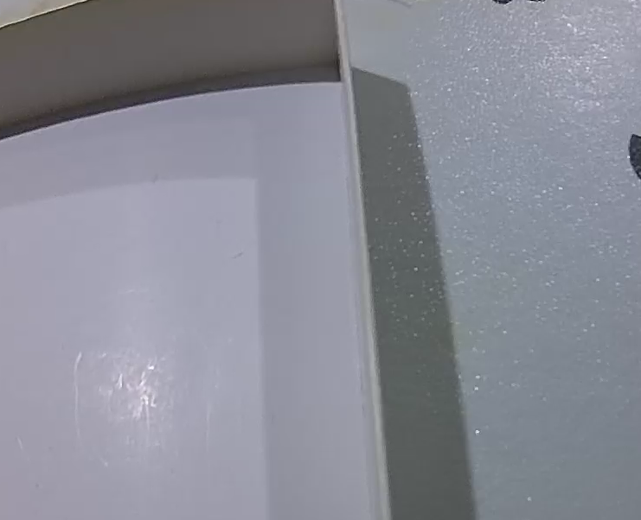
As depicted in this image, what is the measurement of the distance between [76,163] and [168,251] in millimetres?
67

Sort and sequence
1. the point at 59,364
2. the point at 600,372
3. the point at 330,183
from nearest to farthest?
the point at 600,372 < the point at 59,364 < the point at 330,183

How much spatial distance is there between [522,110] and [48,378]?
0.631ft

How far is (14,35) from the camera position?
23.1cm

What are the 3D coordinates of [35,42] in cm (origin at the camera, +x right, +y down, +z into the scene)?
(-11.5, -9.4, 23.5)

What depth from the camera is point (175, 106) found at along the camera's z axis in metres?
0.252

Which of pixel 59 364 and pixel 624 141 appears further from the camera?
pixel 624 141

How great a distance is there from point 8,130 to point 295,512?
0.212 meters

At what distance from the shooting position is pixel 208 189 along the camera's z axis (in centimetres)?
22.6

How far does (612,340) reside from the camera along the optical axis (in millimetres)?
180

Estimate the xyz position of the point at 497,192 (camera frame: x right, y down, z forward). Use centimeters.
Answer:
(5.9, -2.4, 21.3)

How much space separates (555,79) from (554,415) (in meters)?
0.142

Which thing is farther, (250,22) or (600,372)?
(250,22)

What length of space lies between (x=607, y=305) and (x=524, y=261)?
0.030m

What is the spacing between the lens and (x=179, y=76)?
0.253m

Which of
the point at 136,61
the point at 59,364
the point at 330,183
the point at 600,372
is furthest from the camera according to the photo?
the point at 136,61

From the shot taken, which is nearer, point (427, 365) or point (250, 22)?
point (427, 365)

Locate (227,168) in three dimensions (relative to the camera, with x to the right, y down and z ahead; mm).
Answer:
(-33, -33, 229)

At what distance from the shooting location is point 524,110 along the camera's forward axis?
234 mm

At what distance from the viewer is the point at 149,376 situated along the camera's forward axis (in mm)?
190

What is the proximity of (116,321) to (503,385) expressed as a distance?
0.401ft

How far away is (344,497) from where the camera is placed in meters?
0.163

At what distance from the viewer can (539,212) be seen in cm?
20.7
